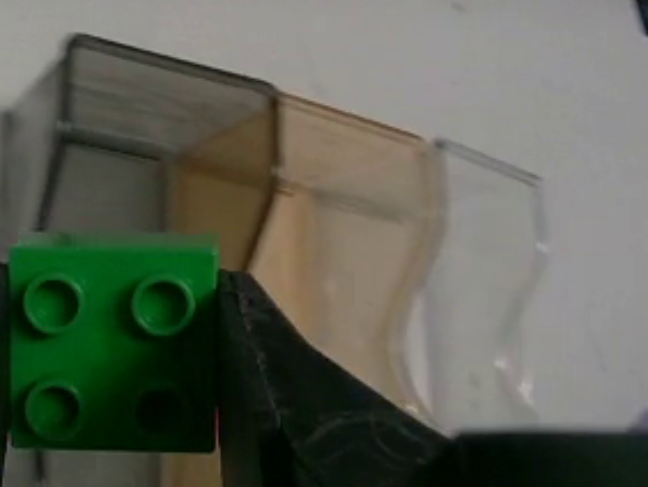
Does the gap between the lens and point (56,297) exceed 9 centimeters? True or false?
true
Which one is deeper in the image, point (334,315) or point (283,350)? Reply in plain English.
Looks like point (334,315).
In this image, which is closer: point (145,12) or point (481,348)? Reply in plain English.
It's point (145,12).
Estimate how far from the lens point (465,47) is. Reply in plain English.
The camera is 51.7 centimeters from point (465,47).
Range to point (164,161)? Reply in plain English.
Point (164,161) sits about 34.9 centimeters away.
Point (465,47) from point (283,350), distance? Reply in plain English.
Roughly 43.5 centimeters in a straight line.
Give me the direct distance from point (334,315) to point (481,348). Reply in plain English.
11.1 centimeters
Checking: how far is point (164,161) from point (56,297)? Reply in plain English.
That's roughly 22.2 centimeters.
